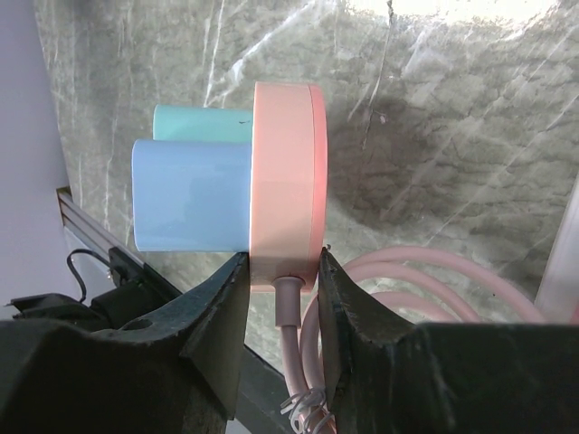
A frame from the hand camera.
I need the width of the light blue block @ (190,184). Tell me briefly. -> 4.0 cm or so.
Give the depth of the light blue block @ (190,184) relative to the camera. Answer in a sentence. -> It's 12.6 cm away.
